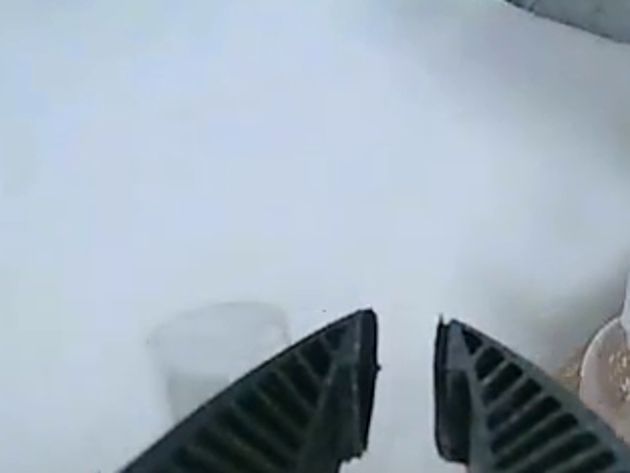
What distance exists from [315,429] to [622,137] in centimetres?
40.5

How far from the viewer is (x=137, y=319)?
416mm

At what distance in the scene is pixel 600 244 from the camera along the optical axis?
422mm

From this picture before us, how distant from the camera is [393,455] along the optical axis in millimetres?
355

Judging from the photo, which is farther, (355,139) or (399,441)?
(355,139)

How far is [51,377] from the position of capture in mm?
399

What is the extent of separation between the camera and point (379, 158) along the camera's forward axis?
47.7cm

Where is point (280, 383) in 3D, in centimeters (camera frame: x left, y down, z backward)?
(0.4, 1.9, -11.7)

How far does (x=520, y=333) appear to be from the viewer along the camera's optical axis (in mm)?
391

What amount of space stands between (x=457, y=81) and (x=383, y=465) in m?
0.251

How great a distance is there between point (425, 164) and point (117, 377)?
18.6 cm

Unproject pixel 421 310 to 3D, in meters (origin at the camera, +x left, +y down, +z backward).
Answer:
(-0.048, 0.034, -0.405)

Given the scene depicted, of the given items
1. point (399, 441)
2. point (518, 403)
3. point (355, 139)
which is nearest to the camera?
point (518, 403)

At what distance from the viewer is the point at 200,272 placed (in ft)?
1.415

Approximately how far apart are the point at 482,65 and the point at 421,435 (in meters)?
0.253

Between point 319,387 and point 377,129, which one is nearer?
point 319,387

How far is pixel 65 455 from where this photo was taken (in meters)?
0.372

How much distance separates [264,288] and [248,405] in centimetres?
30.8

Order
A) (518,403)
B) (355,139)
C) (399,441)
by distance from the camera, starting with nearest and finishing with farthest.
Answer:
(518,403)
(399,441)
(355,139)

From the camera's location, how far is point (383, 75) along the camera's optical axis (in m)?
0.524

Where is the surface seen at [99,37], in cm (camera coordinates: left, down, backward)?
(13.1, -12.3, -58.0)

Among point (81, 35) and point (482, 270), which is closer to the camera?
point (482, 270)

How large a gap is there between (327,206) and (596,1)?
0.222m
